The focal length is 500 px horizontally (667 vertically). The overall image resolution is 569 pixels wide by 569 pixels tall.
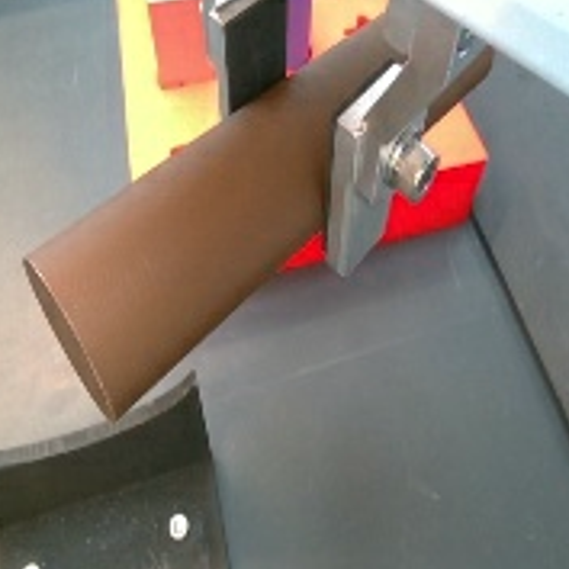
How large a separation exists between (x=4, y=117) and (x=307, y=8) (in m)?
0.26

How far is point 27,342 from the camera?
0.32 m

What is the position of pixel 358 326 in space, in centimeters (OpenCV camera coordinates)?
(4.8, 2.1, 33.0)

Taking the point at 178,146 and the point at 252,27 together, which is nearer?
the point at 252,27

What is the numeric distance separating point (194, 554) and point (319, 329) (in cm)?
12.9

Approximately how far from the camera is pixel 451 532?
27.4 cm

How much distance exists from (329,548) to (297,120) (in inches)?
7.81

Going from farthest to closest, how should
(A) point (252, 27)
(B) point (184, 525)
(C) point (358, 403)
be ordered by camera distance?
1. (C) point (358, 403)
2. (B) point (184, 525)
3. (A) point (252, 27)

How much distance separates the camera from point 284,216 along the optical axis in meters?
0.12

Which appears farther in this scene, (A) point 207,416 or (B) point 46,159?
(B) point 46,159

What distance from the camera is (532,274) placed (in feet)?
1.07

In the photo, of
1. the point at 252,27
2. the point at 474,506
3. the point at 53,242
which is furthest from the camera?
the point at 474,506

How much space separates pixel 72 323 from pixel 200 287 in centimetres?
2.7

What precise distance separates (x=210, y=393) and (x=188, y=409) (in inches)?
2.68

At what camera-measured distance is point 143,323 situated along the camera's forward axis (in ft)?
0.33

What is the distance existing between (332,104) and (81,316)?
77 millimetres

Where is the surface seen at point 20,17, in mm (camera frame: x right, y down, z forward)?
(-254, -193, 475)

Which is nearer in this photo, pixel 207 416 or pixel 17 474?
pixel 17 474

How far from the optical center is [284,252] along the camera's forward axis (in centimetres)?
12.6

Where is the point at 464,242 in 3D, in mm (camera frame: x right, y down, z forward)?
(130, -23, 363)

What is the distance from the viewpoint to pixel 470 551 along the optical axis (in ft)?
0.89

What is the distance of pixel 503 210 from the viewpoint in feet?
1.15

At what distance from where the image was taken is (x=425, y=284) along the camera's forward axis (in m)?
0.35
